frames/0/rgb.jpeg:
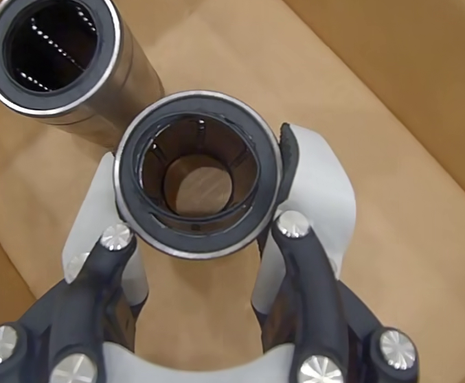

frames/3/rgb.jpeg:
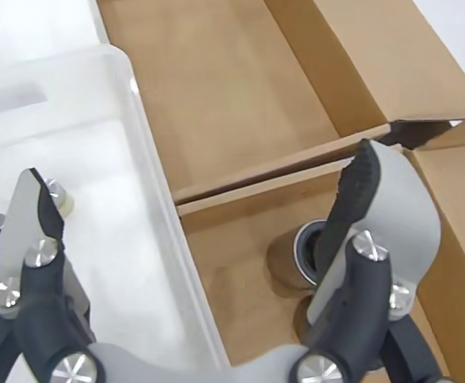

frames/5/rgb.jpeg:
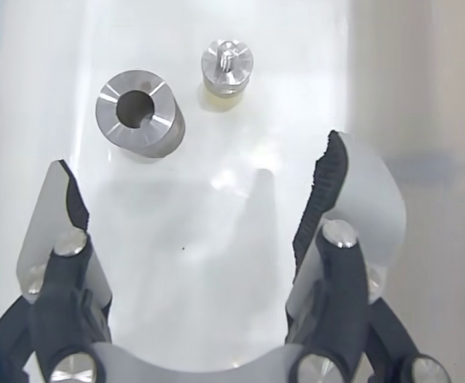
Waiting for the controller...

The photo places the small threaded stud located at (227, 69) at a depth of 15 cm.
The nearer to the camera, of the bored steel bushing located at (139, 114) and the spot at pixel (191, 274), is the bored steel bushing located at (139, 114).
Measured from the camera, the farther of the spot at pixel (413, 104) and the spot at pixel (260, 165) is the spot at pixel (260, 165).
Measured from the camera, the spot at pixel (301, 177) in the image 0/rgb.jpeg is 10 cm away.
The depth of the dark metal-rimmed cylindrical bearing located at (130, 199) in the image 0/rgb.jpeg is 10 cm.
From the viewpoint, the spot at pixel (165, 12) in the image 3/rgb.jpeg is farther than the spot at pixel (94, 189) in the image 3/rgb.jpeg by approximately 7 cm.
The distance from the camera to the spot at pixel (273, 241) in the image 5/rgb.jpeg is 20 cm.
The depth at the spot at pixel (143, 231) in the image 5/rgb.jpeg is 20 cm.
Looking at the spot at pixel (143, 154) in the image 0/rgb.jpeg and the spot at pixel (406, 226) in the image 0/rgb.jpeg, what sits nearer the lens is the spot at pixel (143, 154) in the image 0/rgb.jpeg.
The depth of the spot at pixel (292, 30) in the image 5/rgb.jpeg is 20 cm.
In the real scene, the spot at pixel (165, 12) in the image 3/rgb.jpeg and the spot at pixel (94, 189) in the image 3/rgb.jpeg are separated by 23 cm, point to point.
